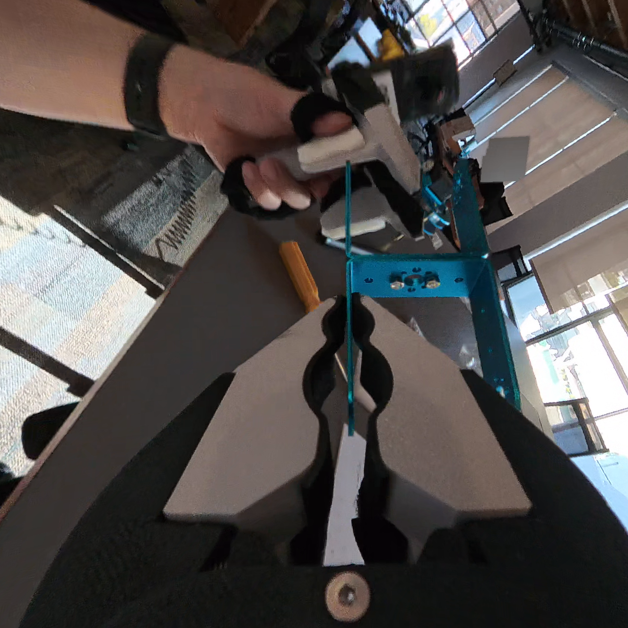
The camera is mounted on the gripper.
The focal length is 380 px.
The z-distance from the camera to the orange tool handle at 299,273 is 34 centimetres.
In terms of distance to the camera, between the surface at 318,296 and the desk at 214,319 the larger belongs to the surface at 318,296.
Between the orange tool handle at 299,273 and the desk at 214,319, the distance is 10 centimetres.
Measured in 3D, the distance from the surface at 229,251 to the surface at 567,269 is 527 centimetres.
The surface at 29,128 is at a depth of 158 centimetres.
